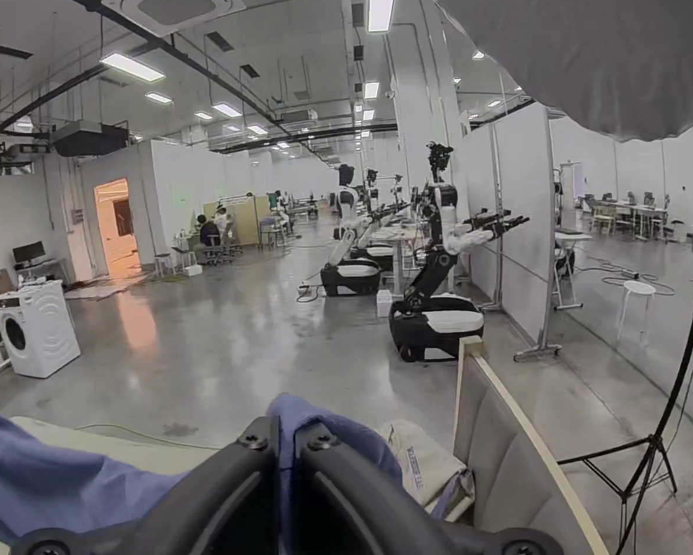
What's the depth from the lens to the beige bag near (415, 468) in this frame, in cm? 76.6
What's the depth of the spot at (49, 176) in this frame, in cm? 523.5
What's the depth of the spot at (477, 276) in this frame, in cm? 380.0
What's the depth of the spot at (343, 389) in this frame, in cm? 217.2
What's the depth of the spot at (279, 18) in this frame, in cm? 514.6
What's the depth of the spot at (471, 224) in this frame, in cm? 236.0
